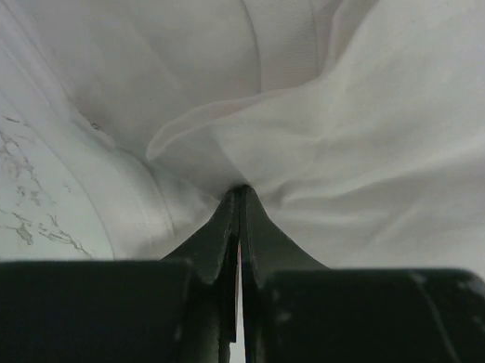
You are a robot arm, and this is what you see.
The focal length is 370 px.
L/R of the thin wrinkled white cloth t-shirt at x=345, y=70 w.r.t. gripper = Right.
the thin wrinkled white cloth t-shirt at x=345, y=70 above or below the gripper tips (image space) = Above.
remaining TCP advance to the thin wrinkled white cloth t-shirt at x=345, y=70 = 21 mm.
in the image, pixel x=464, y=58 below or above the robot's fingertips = Above.
